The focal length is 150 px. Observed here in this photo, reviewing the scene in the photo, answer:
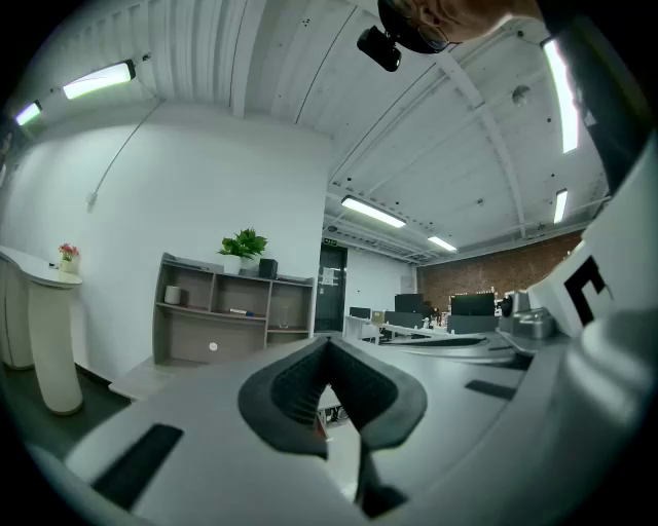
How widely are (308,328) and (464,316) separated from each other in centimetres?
205.3

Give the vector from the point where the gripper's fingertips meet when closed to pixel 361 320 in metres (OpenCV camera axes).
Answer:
(0.773, 1.263, 3.219)

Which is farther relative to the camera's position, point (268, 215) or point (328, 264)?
point (328, 264)

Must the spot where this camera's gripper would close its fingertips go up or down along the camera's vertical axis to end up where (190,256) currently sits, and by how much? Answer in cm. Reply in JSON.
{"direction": "up", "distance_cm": 8.7}

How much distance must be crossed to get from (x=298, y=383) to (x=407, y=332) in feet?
9.16

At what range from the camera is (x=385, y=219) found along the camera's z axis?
2.30 metres

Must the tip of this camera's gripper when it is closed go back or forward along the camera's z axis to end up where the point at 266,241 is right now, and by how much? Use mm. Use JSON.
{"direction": "forward", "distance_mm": 751}

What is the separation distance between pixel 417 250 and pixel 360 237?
1.85 metres

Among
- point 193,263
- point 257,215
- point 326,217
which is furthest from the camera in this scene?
point 326,217

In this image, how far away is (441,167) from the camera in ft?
5.19

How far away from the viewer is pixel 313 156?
4.206 ft

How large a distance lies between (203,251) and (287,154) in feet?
3.37

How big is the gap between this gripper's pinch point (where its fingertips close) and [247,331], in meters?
0.94

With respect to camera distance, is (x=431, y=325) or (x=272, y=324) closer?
(x=272, y=324)

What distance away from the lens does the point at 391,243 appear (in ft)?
13.42

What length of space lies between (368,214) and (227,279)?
2.01m

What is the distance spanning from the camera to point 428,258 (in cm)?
485.4

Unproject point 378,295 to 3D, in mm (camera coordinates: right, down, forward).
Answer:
(1581, 1020, 4512)

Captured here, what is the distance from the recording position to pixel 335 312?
13.211 feet

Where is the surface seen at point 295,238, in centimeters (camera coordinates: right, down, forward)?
(-21.9, -16.2, 107.3)

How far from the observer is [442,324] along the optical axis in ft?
6.17

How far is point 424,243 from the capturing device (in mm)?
4030

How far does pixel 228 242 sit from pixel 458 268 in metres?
5.67

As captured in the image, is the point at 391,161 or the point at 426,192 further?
the point at 426,192

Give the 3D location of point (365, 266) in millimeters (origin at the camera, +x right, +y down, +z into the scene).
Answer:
(1145, 141, 4494)

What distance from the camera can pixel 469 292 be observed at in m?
3.57

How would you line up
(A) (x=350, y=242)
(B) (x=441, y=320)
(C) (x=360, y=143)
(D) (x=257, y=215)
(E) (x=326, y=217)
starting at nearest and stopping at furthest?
(D) (x=257, y=215), (C) (x=360, y=143), (B) (x=441, y=320), (E) (x=326, y=217), (A) (x=350, y=242)
